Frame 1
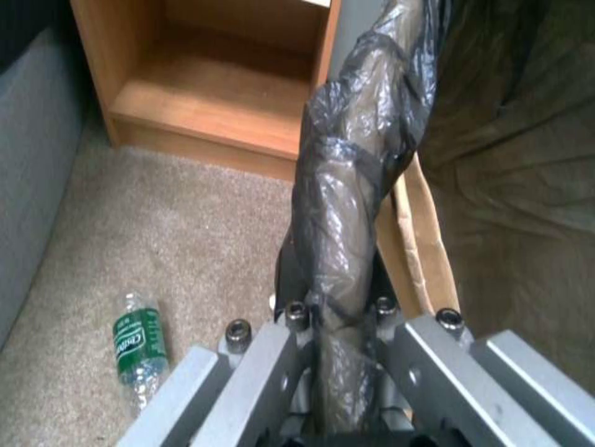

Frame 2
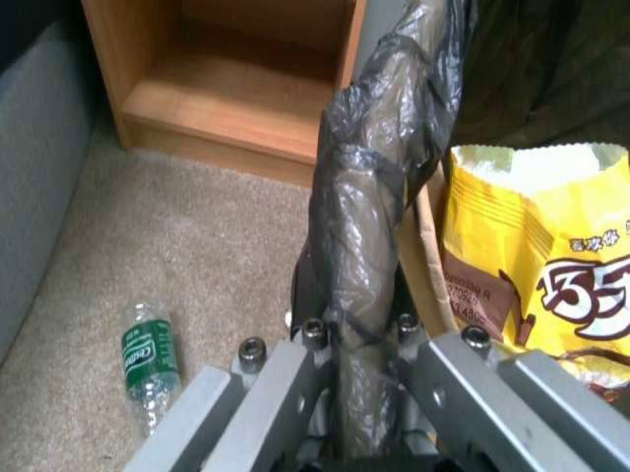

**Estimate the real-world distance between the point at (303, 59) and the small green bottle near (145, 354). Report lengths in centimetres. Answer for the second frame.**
58.8 cm

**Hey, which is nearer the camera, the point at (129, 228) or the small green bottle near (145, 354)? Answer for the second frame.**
the small green bottle near (145, 354)

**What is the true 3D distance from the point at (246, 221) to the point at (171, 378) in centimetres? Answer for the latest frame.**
25.1 cm

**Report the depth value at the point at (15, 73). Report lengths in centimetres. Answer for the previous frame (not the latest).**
42.6 cm

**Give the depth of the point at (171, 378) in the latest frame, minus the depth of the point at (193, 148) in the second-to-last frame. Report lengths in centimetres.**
-22.3 cm

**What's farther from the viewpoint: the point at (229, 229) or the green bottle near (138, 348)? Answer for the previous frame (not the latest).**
the point at (229, 229)

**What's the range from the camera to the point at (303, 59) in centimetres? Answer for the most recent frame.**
76.3 cm

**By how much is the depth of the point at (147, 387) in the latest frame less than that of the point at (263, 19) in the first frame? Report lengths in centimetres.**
36.2 cm

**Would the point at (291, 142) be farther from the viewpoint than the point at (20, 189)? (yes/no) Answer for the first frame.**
yes

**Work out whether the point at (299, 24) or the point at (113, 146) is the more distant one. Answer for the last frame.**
the point at (299, 24)

